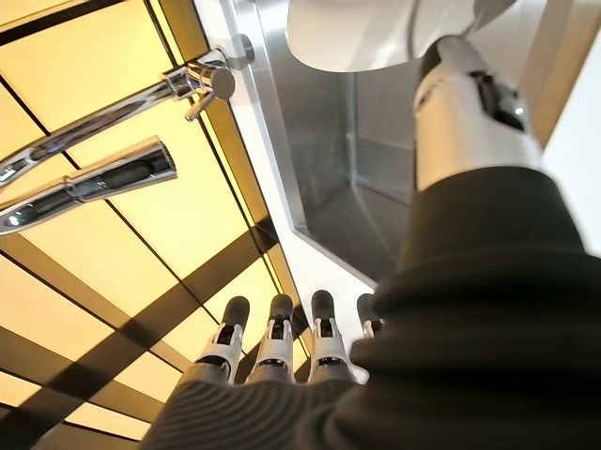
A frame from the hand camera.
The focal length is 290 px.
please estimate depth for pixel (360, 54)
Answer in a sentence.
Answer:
From the viewpoint of this photo, pixel (360, 54) is 225mm away.
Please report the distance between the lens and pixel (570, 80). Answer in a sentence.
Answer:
Pixel (570, 80) appears at a camera distance of 192mm.
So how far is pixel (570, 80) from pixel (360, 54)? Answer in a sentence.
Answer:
The straight-line distance between pixel (570, 80) and pixel (360, 54) is 143mm.
